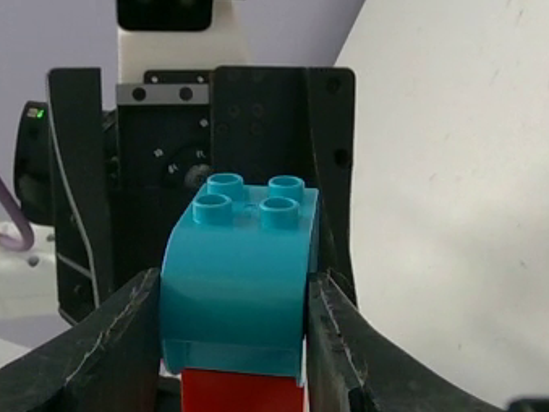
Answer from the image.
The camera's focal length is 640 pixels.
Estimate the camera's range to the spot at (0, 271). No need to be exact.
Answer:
0.40 metres
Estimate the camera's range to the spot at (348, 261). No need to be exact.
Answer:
0.24 metres
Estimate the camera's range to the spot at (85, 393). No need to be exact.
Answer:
0.08 metres
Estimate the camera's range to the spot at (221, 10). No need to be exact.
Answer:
0.28 metres
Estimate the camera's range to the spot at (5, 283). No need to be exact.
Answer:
0.40 metres
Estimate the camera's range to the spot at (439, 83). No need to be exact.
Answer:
0.62 metres
